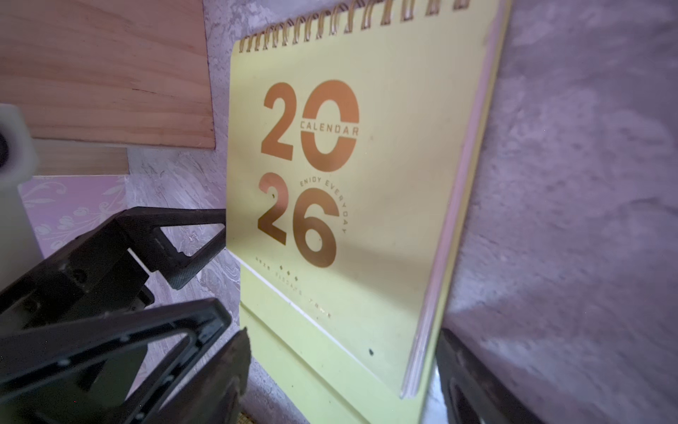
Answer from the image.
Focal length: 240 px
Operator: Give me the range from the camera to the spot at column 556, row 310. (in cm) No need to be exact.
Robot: It's about 7 centimeters away.
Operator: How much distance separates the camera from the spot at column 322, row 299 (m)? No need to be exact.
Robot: Roughly 0.12 meters.
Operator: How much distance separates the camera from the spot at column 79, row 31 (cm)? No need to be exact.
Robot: 15 centimeters from the camera.
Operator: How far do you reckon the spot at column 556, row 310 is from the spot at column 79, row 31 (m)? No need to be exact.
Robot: About 0.27 meters apart.
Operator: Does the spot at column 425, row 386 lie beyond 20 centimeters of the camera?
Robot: Nope
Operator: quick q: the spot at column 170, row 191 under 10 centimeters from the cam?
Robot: Nope
